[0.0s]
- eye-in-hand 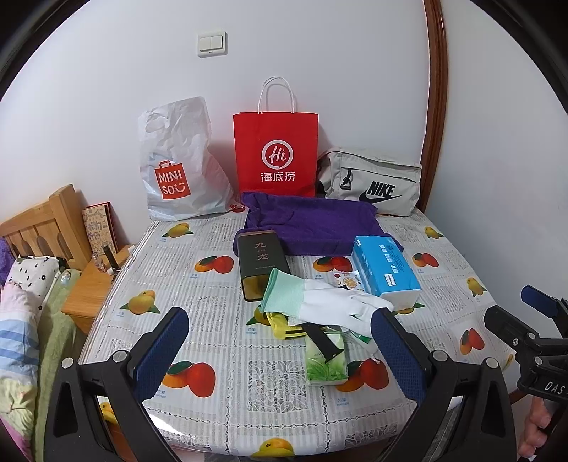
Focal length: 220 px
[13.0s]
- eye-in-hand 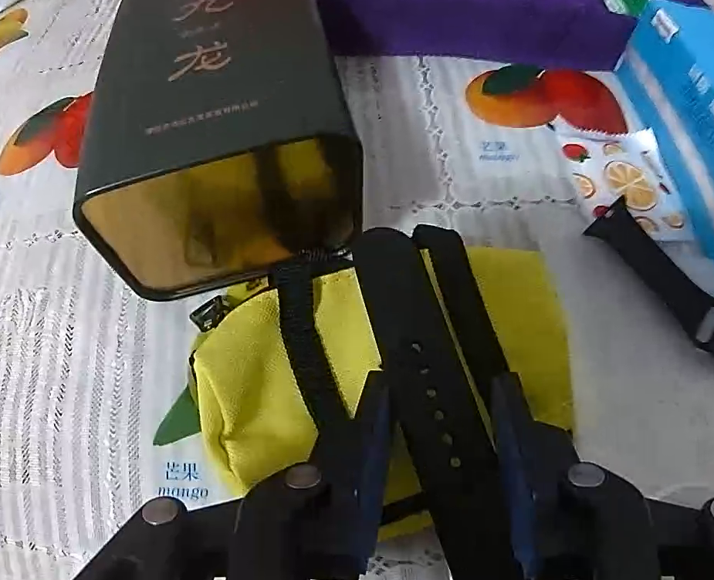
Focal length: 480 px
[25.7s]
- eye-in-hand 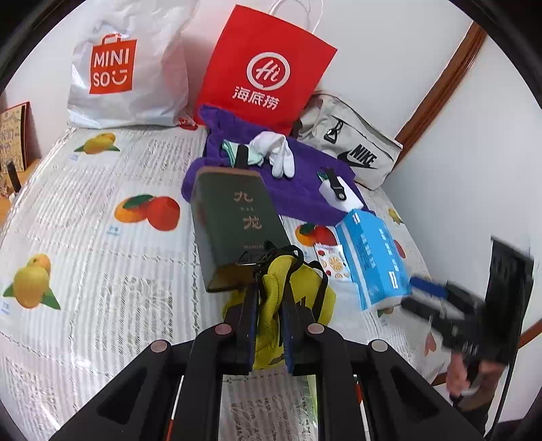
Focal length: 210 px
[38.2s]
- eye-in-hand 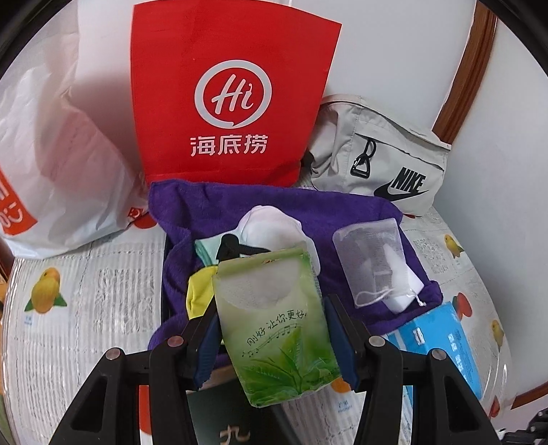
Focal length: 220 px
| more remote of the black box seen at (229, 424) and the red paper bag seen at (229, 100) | the red paper bag |
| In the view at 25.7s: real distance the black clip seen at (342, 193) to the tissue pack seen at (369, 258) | 0.143 m |
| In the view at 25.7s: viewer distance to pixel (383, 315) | 0.283 m |
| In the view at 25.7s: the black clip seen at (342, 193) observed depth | 0.365 m |
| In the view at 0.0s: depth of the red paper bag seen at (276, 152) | 0.555 m |
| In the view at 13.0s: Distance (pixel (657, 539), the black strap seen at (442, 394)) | 0.060 m |
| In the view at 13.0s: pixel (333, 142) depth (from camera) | 0.114 m |
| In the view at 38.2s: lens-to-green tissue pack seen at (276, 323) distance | 0.093 m |
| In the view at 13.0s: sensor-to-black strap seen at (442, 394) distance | 0.109 m |
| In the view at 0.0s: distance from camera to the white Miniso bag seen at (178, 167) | 0.459 m |
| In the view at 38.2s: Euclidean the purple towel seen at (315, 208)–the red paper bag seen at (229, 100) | 0.194 m |
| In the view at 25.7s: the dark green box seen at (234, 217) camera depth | 0.186 m |
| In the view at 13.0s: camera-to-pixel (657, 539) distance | 0.059 m |
